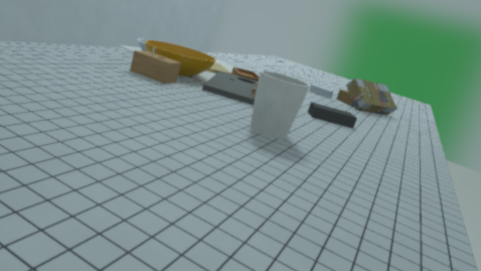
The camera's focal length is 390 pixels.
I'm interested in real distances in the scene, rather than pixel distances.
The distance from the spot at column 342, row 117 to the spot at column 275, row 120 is 25 cm.
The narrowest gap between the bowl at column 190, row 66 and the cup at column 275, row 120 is 19 cm.
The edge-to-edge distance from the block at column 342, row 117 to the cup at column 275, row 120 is 17 cm.
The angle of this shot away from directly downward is 73 deg.
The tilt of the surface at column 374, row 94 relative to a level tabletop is 40 deg.
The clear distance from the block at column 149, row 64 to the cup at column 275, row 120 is 17 cm.
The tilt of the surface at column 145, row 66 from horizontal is 90 deg.
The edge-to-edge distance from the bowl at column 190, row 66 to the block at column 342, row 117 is 20 cm.
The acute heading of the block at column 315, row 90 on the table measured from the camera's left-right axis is 27 deg.
